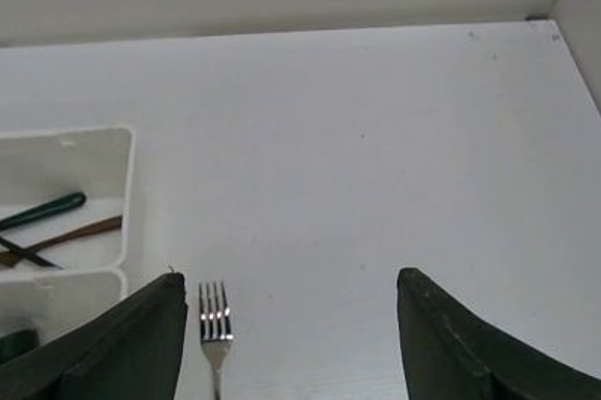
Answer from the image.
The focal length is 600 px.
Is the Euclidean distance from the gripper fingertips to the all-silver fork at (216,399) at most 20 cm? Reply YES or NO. NO
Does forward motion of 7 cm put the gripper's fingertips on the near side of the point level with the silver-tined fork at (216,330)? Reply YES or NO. YES
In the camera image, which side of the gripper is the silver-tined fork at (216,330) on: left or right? left
